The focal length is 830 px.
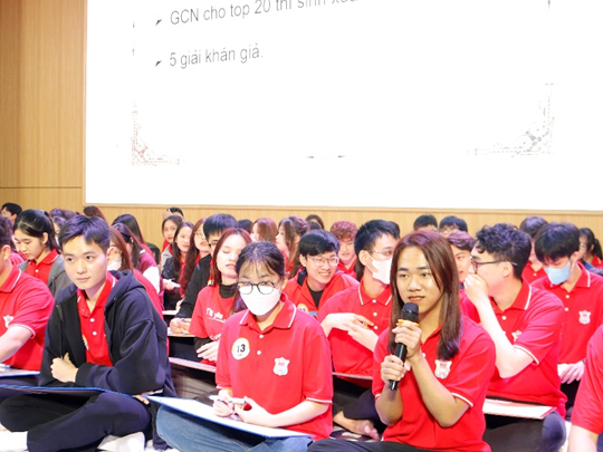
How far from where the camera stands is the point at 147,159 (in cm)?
912

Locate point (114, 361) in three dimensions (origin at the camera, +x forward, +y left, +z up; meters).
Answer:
(3.32, 0.74, -0.54)

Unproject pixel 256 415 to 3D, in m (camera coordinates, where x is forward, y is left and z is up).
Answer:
(2.85, 0.15, -0.65)

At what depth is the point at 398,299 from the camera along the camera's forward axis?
2455 mm

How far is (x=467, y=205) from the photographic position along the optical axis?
695cm

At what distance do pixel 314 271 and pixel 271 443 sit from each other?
4.35 feet

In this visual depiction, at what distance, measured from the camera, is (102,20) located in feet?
31.2

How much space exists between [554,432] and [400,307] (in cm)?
101

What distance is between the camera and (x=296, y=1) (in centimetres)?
786

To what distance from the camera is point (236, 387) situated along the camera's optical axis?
299cm

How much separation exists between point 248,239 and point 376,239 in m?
0.65

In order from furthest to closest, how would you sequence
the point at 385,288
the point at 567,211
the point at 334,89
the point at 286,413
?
the point at 334,89, the point at 567,211, the point at 385,288, the point at 286,413

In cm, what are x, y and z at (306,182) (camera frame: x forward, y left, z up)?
(787, -5, 41)

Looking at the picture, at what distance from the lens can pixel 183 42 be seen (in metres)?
8.74

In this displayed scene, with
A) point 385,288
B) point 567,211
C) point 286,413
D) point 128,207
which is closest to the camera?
point 286,413

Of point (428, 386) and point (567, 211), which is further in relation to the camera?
point (567, 211)

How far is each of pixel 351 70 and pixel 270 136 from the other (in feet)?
3.61

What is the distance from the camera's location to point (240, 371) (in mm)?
2970

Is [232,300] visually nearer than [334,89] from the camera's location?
Yes

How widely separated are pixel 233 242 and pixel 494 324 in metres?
1.38

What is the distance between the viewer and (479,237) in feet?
10.3

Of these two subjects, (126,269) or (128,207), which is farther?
(128,207)

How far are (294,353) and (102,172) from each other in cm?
712
